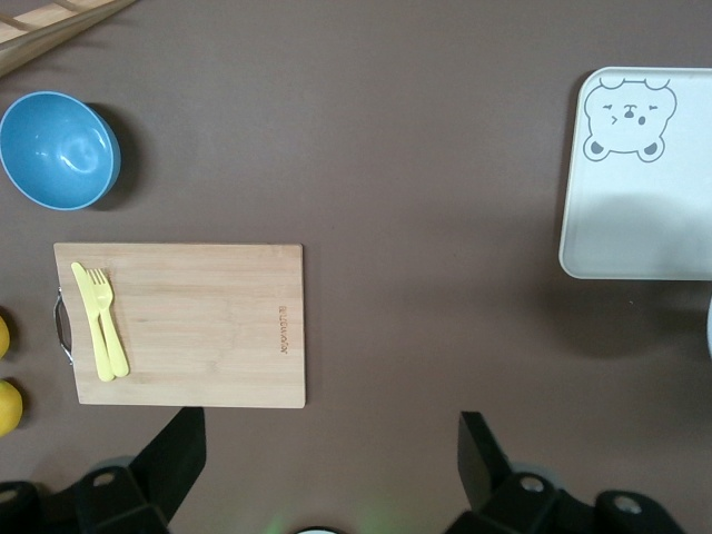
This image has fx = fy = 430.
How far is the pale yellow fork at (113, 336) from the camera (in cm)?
60.6
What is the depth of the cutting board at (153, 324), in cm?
60.1
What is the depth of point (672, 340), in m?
0.61
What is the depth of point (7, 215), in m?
0.57
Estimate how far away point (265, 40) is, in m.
0.52
